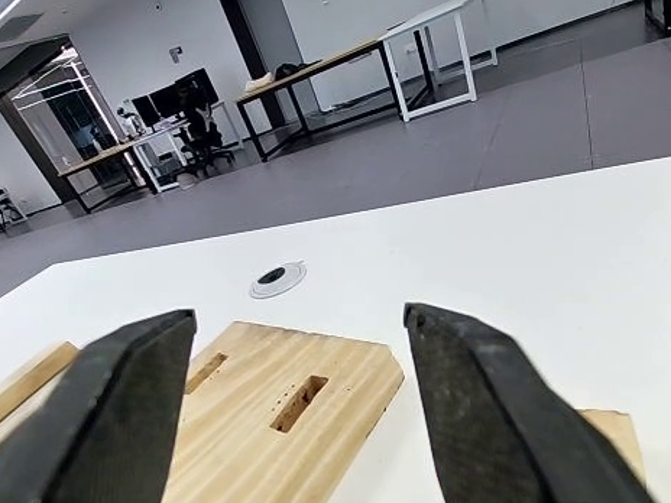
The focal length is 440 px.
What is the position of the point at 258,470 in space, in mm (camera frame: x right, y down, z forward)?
(-34, 95, 186)

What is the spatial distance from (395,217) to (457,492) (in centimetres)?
36.7

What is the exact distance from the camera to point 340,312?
0.33m

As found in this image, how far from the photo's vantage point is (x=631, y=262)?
0.893 feet

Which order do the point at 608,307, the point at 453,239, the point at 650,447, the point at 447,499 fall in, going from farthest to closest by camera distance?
the point at 453,239
the point at 608,307
the point at 650,447
the point at 447,499

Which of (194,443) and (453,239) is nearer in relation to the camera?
(194,443)

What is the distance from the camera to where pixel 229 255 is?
52.6 cm

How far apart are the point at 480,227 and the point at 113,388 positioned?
0.34 m

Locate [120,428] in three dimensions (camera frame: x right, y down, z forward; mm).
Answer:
(-33, 27, 64)

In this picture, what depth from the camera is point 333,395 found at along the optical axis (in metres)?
0.21

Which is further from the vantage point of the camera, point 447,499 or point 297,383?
point 297,383

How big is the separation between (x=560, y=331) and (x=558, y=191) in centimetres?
16.4

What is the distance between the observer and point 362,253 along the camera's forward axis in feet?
1.31

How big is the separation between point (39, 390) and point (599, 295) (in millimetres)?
439

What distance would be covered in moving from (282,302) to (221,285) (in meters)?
0.11

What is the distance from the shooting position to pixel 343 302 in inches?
13.53

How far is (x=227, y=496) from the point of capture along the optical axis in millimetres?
179

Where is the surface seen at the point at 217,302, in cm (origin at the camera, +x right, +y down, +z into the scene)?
(-11.8, 5.2, 43.0)

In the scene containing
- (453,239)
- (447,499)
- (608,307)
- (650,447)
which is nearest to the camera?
(447,499)

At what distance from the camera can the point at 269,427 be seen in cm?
20.6

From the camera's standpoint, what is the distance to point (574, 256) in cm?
29.6

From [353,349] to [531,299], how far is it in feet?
0.39

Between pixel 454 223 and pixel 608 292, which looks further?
pixel 454 223
